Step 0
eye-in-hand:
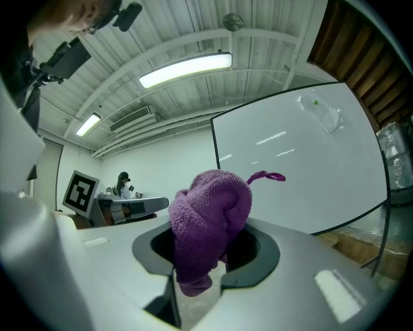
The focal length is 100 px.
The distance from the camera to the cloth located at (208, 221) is 0.06 metres.
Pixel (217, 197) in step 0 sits 0.07 metres from the camera.
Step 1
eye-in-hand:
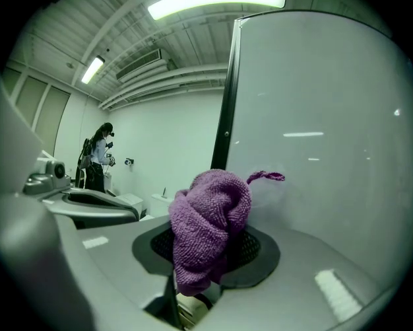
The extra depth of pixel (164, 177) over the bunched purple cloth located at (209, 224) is 1.67 metres.
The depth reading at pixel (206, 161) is 1.54 metres.
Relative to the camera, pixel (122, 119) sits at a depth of 2.15 metres.
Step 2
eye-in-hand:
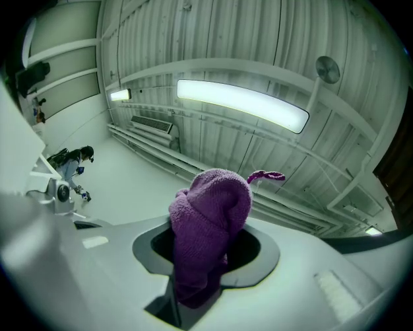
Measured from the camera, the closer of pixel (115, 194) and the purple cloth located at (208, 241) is the purple cloth located at (208, 241).
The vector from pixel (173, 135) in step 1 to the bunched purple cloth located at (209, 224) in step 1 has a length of 1.84 metres.
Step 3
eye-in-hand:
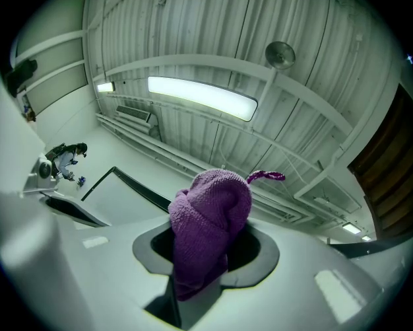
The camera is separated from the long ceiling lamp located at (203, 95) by 0.75 metres.
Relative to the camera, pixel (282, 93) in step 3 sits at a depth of 0.72 metres.
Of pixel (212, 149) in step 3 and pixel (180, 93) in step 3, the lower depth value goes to pixel (180, 93) in step 3.
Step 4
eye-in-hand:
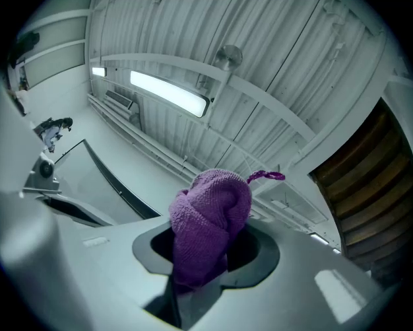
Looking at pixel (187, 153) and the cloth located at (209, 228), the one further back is pixel (187, 153).
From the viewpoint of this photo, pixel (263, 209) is 1.42 metres away.
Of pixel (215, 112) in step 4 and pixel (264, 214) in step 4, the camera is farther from pixel (264, 214) in step 4.
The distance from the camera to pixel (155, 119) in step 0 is 1.81 metres.
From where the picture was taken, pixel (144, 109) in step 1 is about 1.92 metres away.
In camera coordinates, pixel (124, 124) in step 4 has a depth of 1.65 metres.
